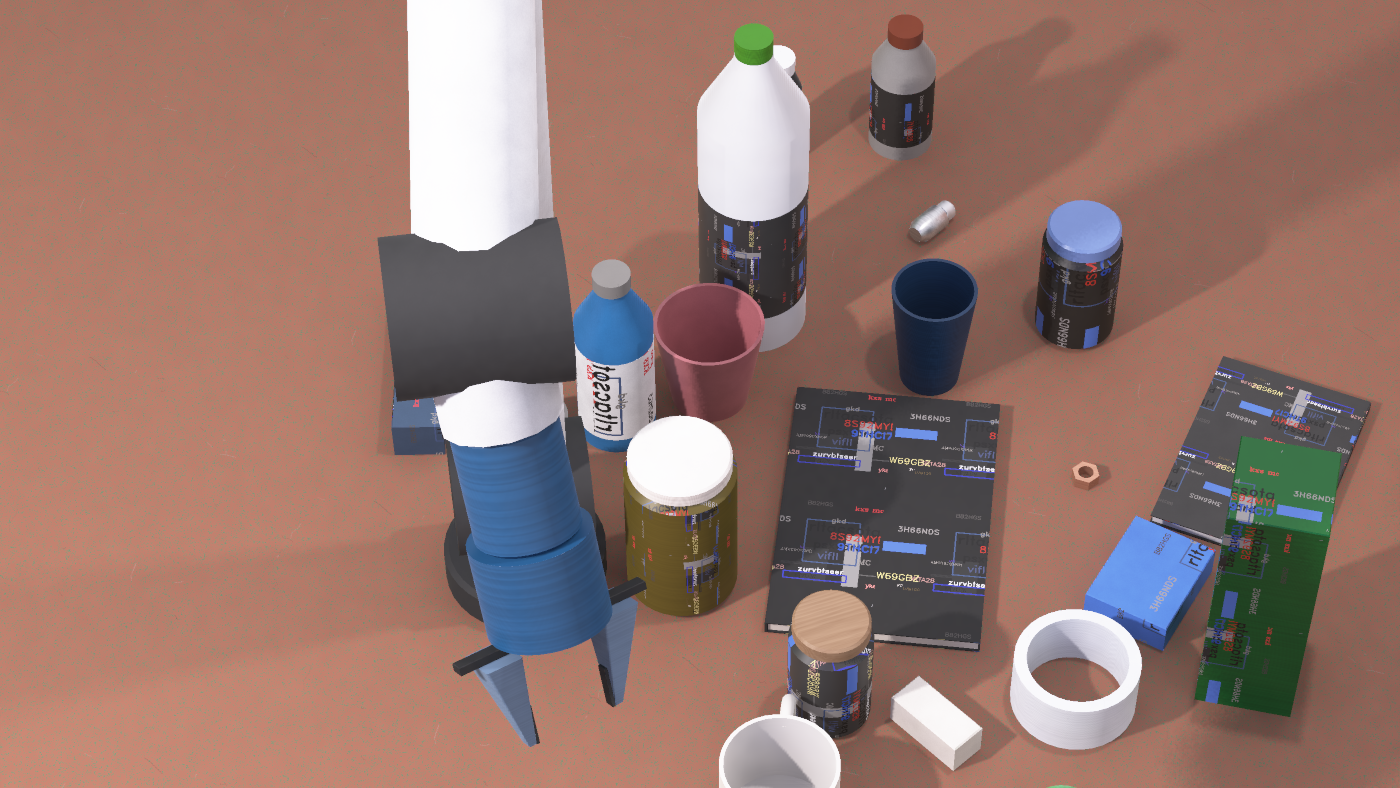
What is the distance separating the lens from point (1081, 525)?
8.360 feet

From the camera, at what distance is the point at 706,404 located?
2599 millimetres

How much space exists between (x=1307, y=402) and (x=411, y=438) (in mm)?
721

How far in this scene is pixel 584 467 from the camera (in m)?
2.405

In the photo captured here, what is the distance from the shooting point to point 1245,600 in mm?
2335

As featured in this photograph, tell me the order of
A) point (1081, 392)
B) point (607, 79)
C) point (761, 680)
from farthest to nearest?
point (607, 79)
point (1081, 392)
point (761, 680)

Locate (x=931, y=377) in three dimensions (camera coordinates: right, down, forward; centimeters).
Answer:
(18.7, -1.3, 261.7)

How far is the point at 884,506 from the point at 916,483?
35 millimetres

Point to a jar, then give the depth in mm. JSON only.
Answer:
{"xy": [1079, 274], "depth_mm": 2595}

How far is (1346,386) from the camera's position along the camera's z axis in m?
2.640

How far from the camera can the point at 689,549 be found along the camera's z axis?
2.424 meters

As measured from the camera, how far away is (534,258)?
1823mm

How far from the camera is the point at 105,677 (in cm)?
246.0

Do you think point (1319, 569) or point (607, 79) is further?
point (607, 79)

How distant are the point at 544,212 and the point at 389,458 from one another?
1.596ft

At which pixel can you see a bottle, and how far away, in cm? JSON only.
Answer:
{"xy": [614, 359], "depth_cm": 251.7}

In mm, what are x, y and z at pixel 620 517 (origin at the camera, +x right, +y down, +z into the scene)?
(-63, 97, 2557)

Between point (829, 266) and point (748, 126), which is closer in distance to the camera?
point (748, 126)

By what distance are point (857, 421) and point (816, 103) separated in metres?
0.380
